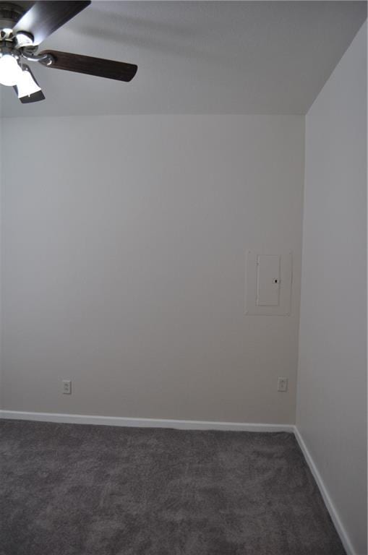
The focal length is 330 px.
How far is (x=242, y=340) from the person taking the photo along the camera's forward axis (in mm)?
2670

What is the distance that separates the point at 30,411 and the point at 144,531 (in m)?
1.61

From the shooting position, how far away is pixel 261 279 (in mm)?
2635

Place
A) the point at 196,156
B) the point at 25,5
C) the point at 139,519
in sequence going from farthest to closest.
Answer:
the point at 196,156
the point at 139,519
the point at 25,5

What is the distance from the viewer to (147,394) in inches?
108

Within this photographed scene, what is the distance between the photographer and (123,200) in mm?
2689

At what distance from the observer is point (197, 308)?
2.68 m

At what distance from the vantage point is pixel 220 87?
2172 millimetres

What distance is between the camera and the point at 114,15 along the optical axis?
1.54 m

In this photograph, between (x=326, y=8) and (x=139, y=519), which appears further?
(x=139, y=519)

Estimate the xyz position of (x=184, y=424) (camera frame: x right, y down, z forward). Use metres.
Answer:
(0.00, 1.20, 2.72)

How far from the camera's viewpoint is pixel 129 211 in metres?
2.69

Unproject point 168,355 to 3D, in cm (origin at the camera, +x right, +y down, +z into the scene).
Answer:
(-12, 64, 272)

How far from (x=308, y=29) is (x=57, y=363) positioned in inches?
110

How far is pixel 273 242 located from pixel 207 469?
1690mm

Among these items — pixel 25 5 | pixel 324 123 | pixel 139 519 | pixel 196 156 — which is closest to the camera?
pixel 25 5

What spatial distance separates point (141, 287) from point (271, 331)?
43.2 inches

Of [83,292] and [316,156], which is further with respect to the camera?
[83,292]

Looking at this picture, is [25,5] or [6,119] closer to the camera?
[25,5]

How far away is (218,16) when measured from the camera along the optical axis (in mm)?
1520

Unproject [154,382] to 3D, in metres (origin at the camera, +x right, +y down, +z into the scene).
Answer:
(-0.24, 0.86, 2.74)

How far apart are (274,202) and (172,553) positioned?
2.28m

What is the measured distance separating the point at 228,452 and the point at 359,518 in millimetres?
1049
